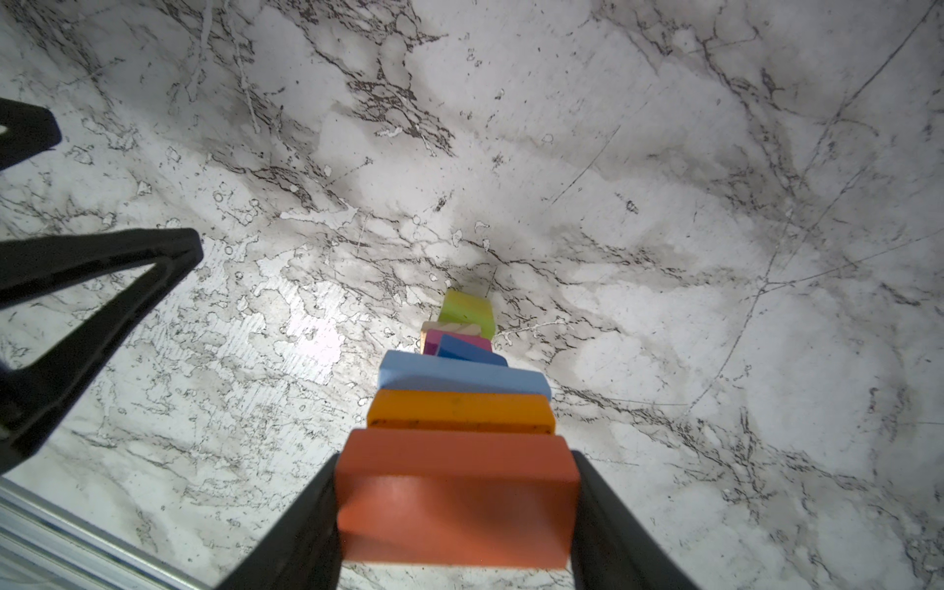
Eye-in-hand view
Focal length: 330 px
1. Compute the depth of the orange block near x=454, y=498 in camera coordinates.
Around 3.2in
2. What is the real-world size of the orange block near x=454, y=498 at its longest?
Around 2.3in
